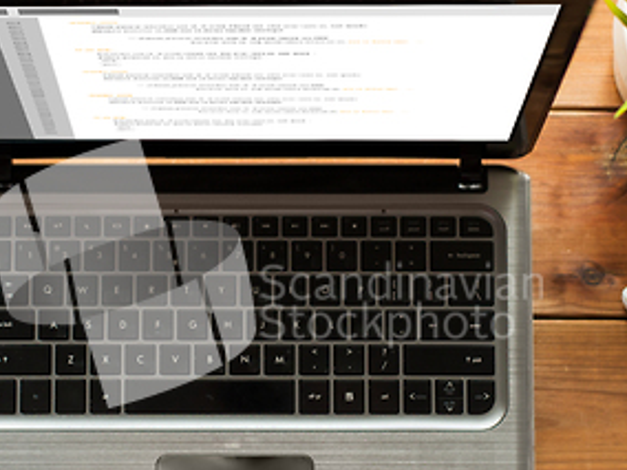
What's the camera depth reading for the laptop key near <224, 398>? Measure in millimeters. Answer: The laptop key near <224, 398> sits about 514 mm away.
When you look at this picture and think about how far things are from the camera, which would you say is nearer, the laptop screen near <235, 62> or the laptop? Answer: The laptop screen is nearer.
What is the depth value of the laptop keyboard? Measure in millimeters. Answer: It's roughly 516 mm from the lens.
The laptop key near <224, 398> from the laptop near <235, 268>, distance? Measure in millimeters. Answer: Around 71 mm.
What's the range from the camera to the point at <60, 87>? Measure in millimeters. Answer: Its depth is about 468 mm.
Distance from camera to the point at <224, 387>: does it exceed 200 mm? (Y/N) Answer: Y
